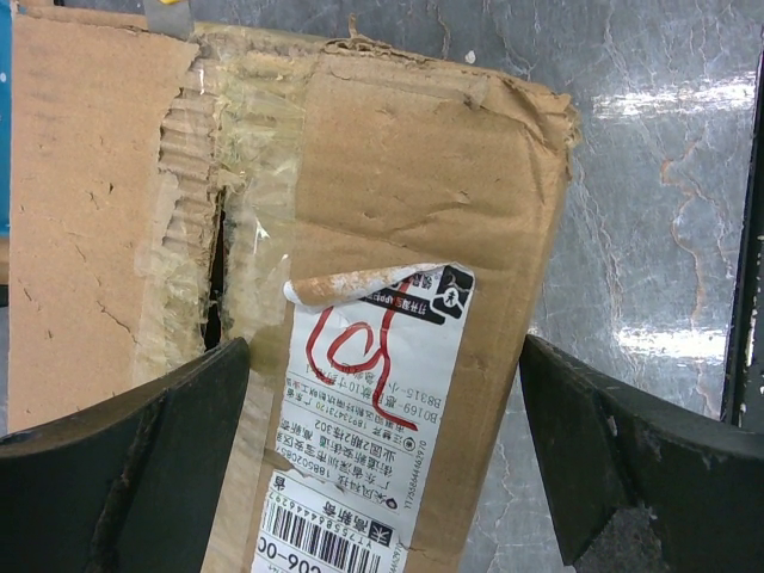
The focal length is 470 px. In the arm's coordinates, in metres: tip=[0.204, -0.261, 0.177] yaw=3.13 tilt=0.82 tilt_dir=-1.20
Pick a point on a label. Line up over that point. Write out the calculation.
Label: pixel (373, 358)
Spot straight below the gripper: (383, 347)
Error right in the image ≈ 0.004 m
Error up in the image ≈ 0.002 m
Image right, in the arm's axes = (cos(yaw), sin(yaw)) = (cos(3.13), sin(3.13)) = (-1.000, 0.012)
Image up, in the arm's axes = (-sin(yaw), cos(yaw)) = (-0.012, -1.000)
Move = error right × image right + error up × image up = 0.004 × (-1.000, 0.012) + 0.002 × (-0.012, -1.000) = (-0.004, -0.002) m
Target = tip + move = (0.204, -0.261) + (-0.004, -0.002) = (0.200, -0.263) m
Distance to move = √((-0.004)² + (-0.002)²) = 0.004 m
Lined up to begin with (within 0.02 m)? 0.004 < 0.02, so yes
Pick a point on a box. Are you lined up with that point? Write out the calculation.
Box: pixel (388, 182)
Spot straight below the gripper: (383, 347)
Error right in the image ≈ 0.009 m
Error up in the image ≈ 0.050 m
Image right, in the arm's axes = (cos(yaw), sin(yaw)) = (cos(3.13), sin(3.13)) = (-1.000, 0.012)
Image up, in the arm's axes = (-sin(yaw), cos(yaw)) = (-0.012, -1.000)
Move = error right × image right + error up × image up = 0.009 × (-1.000, 0.012) + 0.050 × (-0.012, -1.000) = (-0.010, -0.050) m
Target = tip + move = (0.204, -0.261) + (-0.010, -0.050) = (0.194, -0.311) m
Distance to move = √((-0.010)² + (-0.050)²) = 0.051 m
Lined up (within 0.02 m)? 0.051 ≥ 0.02, so no
